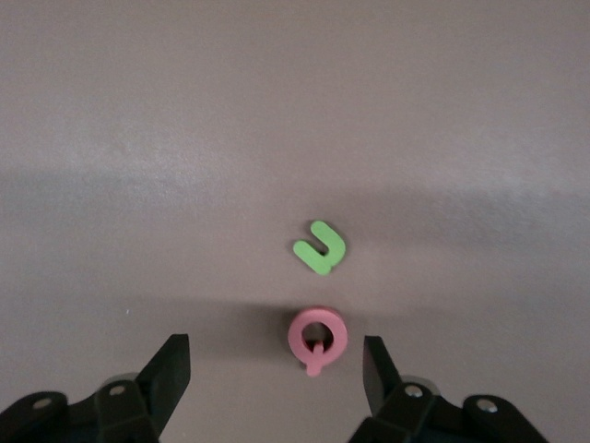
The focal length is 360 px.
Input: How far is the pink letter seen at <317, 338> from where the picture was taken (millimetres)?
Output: Its depth is about 206 millimetres.
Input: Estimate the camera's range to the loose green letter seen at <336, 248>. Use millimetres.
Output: Close to 193 millimetres.
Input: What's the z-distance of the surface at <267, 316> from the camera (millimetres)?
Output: Estimated at 206 millimetres.
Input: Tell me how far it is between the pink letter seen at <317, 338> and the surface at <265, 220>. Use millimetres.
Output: It comes to 74 millimetres.
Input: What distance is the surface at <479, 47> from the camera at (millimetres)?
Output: Roughly 189 millimetres.
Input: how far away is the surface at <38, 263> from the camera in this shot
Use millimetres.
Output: Maybe 207 millimetres.
